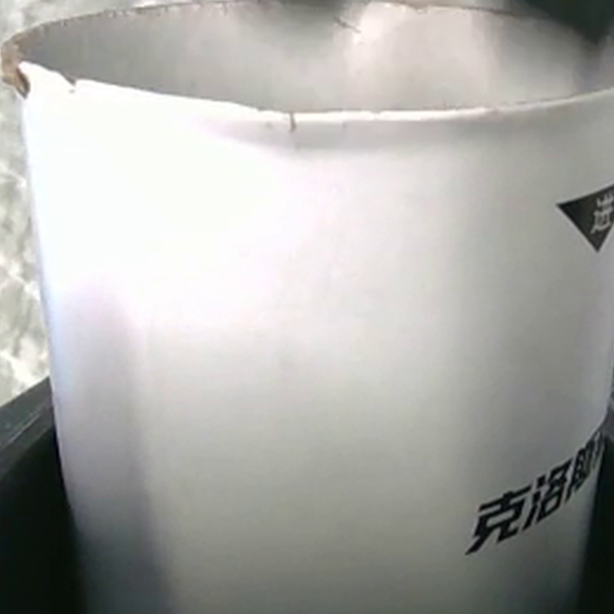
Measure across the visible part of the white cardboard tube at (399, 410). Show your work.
Actual size: about 5.5 cm
Endpoints: (57, 410), (603, 410)
Apparent size = 603 - 57 = 546 px
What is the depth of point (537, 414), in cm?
8.4
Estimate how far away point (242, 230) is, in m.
0.07
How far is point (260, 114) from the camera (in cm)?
6.7
